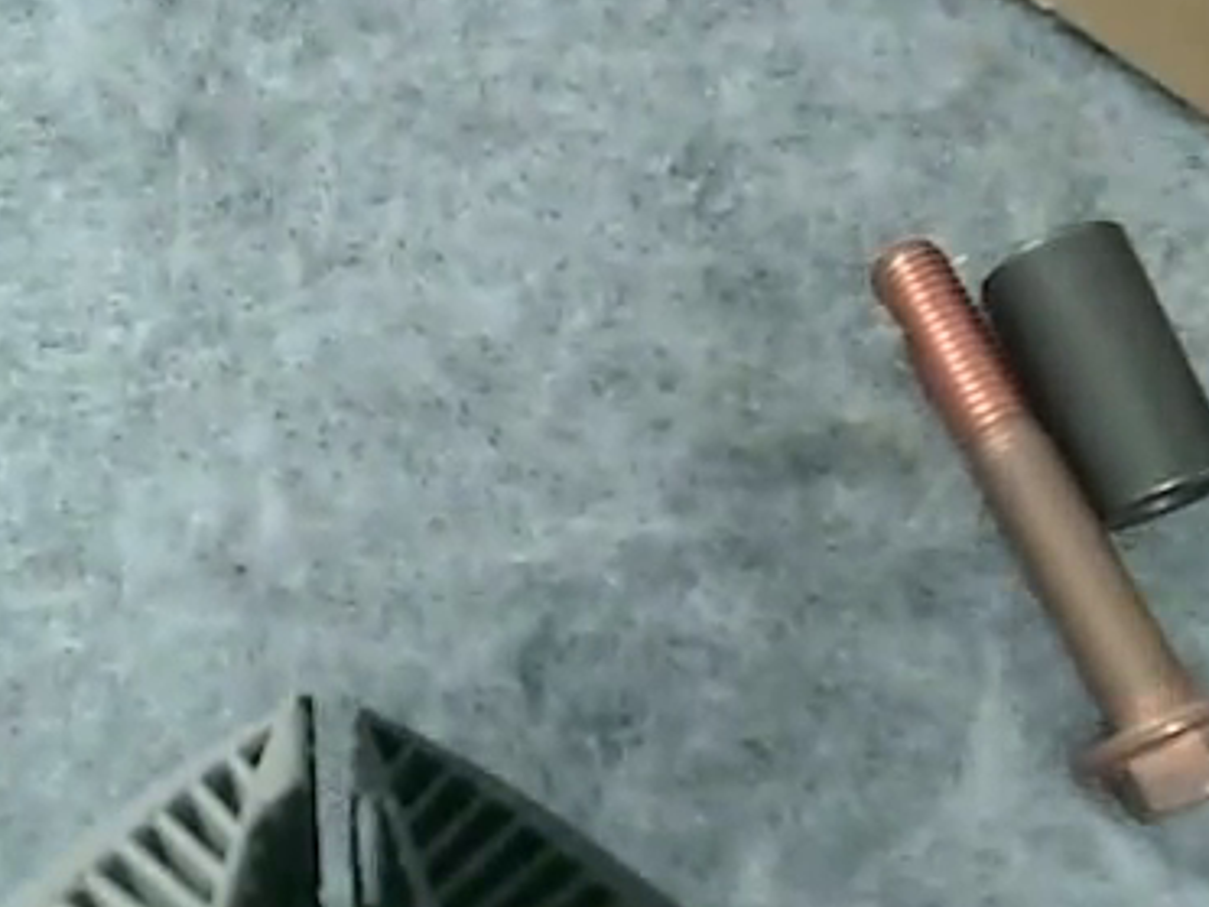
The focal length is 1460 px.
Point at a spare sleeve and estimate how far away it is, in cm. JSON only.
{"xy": [1109, 378], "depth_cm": 17.3}
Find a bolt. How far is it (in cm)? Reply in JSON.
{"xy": [1054, 551], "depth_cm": 17.1}
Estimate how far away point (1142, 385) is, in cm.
17.1
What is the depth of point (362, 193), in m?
0.190
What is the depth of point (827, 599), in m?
0.174
